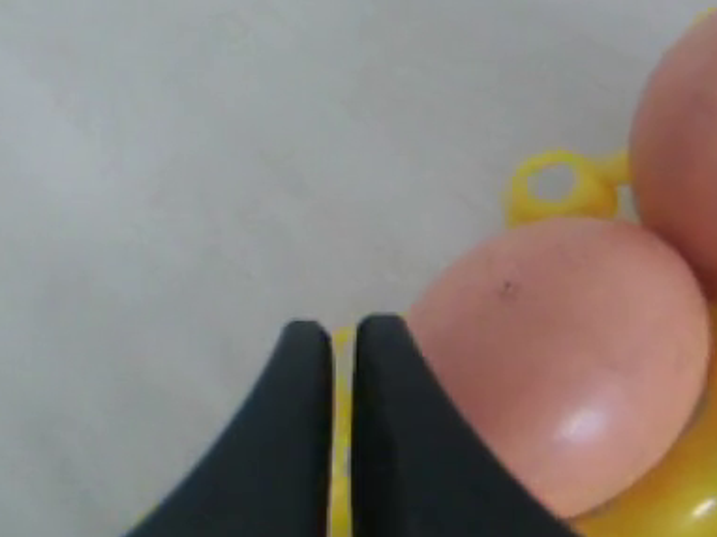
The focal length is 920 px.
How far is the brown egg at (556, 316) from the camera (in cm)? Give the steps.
True size ≈ 3.8 cm
Endpoints: (494, 238), (665, 452)
Apparent size = sqrt((665 - 494)^2 + (452 - 238)^2) = 274 px
Distance from the camera = focal length * true size / apparent size = 920 * 3.8 / 274 = 12.8 cm
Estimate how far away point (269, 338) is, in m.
0.222
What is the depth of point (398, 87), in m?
0.248
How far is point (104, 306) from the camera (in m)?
0.243
